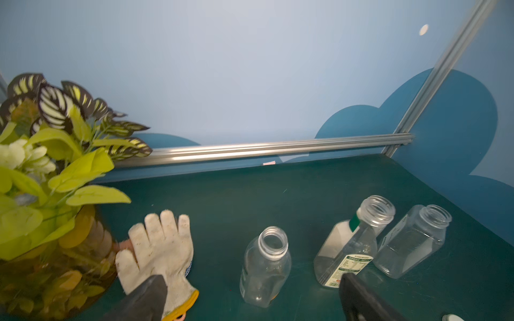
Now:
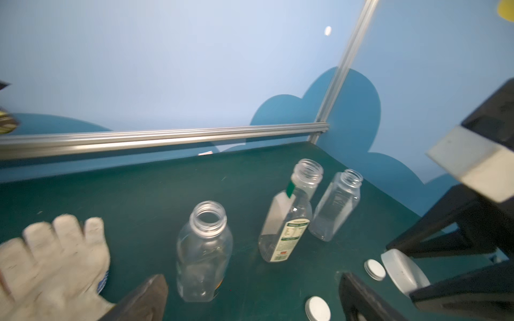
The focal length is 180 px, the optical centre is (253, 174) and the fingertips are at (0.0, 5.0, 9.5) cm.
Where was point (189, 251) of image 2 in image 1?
[254, 265]
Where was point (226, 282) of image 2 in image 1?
[280, 293]
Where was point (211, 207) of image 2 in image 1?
[275, 232]
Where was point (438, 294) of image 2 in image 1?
out of view
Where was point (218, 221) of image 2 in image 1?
[281, 248]
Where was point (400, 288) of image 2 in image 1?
out of view
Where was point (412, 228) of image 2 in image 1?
out of view
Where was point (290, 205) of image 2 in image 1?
[353, 236]
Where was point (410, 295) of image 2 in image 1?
out of view
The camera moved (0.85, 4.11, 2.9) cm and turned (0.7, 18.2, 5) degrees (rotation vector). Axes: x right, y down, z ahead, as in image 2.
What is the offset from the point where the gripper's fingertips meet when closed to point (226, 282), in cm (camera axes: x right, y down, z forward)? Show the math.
In image 1: (280, 293)
Lens distortion: small, but non-square pixels can throw off triangulation
Depth by eye ≈ 30.3 cm
Right of the camera ≈ -4.5 cm
Down from the camera ≈ 16.9 cm
Offset = (right, down, depth) - fingertips = (-4.5, 16.9, 30.3) - (0.0, 5.0, 9.5) = (-4.5, 11.9, 20.8) cm
Between the fingers? no
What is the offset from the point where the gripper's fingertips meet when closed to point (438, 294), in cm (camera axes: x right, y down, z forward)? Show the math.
In image 1: out of view, so can't triangulate
Depth by eye ≈ 13.0 cm
Right of the camera ≈ 13.5 cm
Down from the camera ≈ 8.1 cm
Offset = (right, down, depth) - fingertips = (13.5, 8.1, 13.0) - (0.0, 5.0, 9.5) = (13.5, 3.1, 3.5) cm
Between the fingers? no
